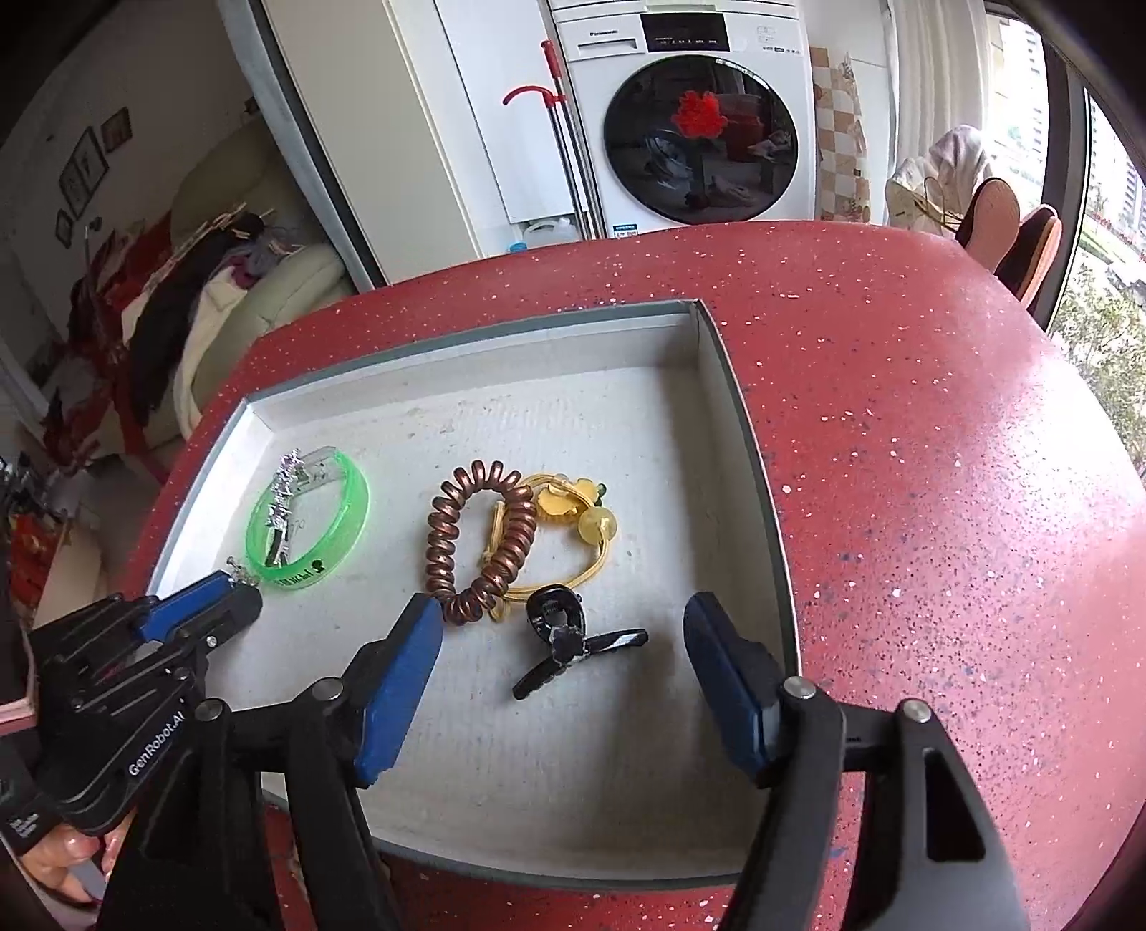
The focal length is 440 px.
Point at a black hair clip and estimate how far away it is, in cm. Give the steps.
Position in the image: (574, 638)
Edges: (545, 587), (579, 662)
Size in pixels = sqrt((579 - 545)^2 + (662 - 587)^2) = 82 px
Physical size ≈ 2.4 cm
Depth = focal length * physical size / size in pixels = 440 * 2.4 / 82 = 12.9 cm
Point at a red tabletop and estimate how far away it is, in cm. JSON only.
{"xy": [932, 502], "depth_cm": 13.3}
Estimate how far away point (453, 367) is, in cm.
21.7
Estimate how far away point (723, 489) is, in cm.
15.4
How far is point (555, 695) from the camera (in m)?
0.13
